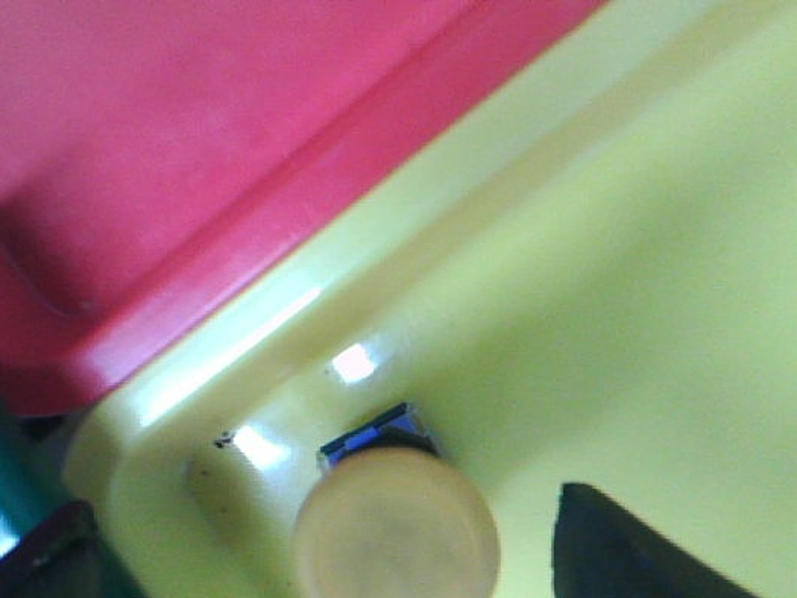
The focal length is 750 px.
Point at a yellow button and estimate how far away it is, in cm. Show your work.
Pixel: (396, 550)
Edge pixels: (295, 549), (498, 549)
Size in the image = 498 - 295 = 203 px
True size: about 3.7 cm
Depth = focal length * true size / size in the image = 750 * 3.7 / 203 = 13.7 cm
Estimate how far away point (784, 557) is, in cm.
20.0
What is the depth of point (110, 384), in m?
0.187
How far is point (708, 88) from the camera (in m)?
0.192
